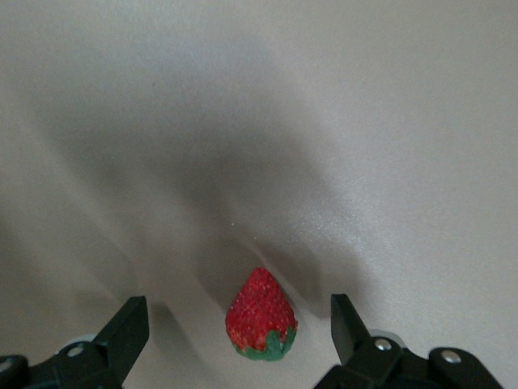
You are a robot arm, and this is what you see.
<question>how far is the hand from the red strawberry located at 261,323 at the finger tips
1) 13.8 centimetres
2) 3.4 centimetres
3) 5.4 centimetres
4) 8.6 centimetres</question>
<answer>2)</answer>
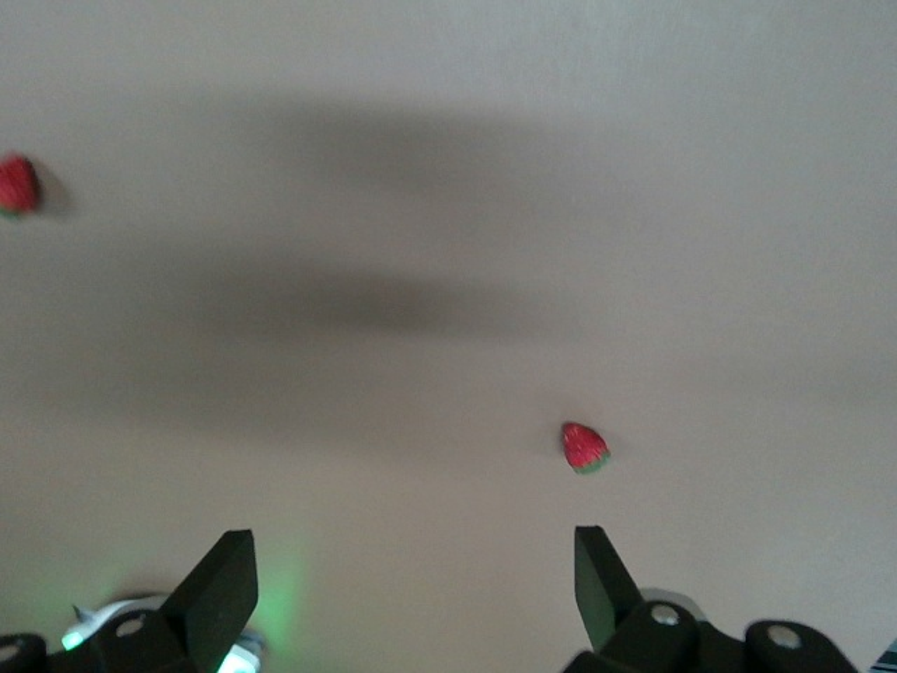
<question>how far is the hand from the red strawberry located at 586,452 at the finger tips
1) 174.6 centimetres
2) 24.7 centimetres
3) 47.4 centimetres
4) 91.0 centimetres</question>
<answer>2)</answer>
